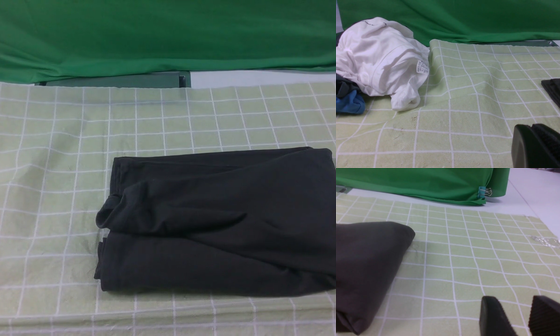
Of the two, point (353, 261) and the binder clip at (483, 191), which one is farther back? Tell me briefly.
The binder clip at (483, 191), by depth.
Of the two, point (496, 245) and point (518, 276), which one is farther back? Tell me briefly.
Point (496, 245), by depth.
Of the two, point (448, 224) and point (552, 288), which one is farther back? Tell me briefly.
Point (448, 224), by depth.
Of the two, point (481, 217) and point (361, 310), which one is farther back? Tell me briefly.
Point (481, 217), by depth.
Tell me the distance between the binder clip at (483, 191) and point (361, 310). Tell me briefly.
~532 mm
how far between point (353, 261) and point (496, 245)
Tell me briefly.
Just about 314 mm.
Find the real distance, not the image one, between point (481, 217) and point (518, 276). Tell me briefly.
It's about 249 mm.
